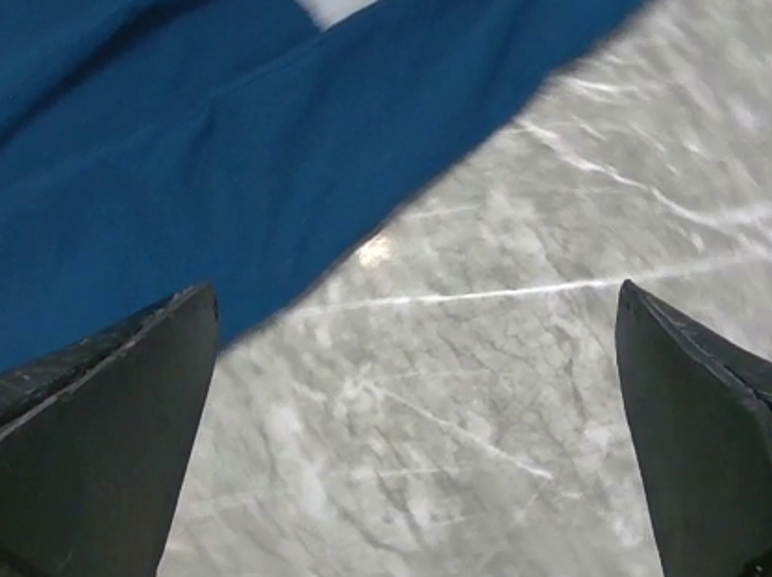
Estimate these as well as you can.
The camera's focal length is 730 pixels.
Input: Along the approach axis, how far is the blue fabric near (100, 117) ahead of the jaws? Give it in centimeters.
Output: Estimated 17cm.
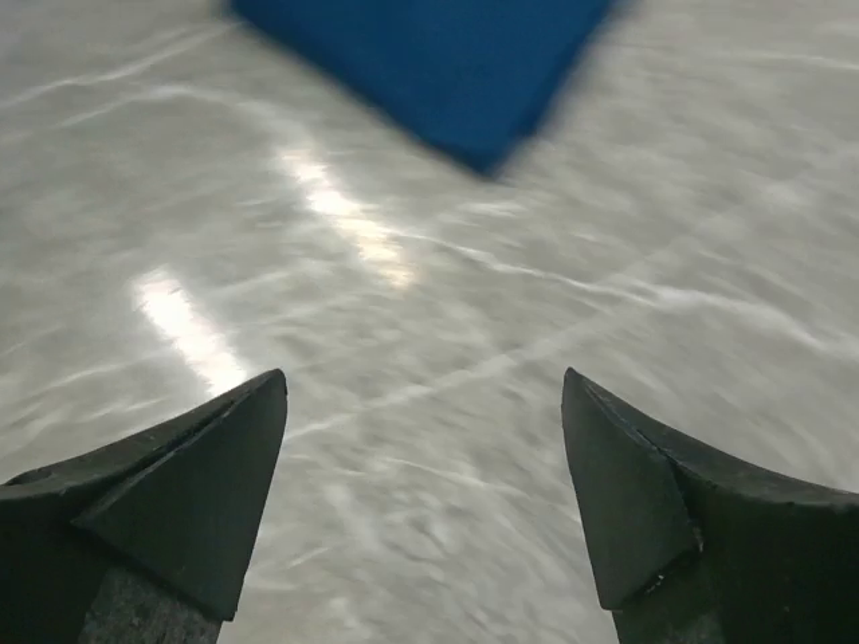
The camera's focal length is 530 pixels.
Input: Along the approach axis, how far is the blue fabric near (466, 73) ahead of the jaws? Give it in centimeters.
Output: Estimated 27cm.
